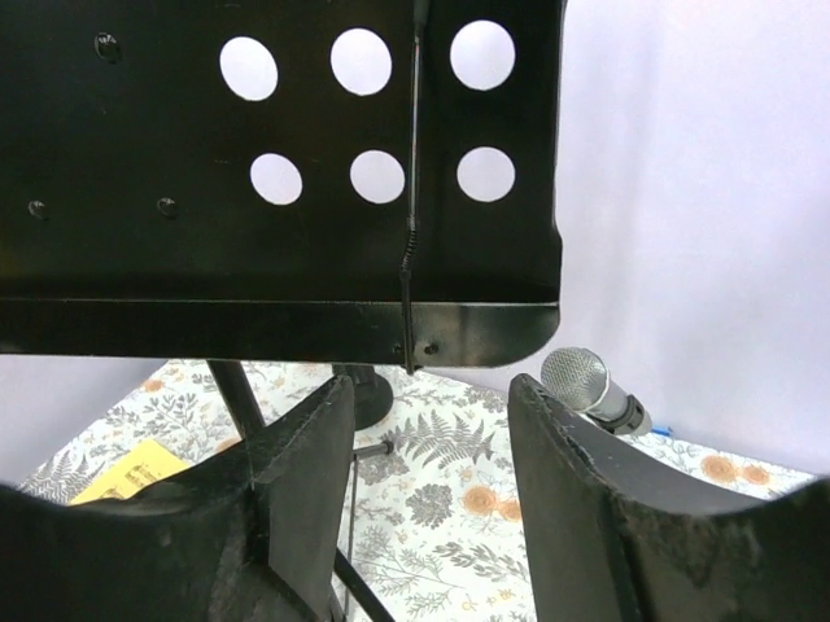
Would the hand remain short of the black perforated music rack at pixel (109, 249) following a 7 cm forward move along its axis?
yes
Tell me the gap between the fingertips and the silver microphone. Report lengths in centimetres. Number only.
27.7
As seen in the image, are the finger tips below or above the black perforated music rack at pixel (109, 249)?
below
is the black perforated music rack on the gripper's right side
no
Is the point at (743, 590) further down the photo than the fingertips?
yes
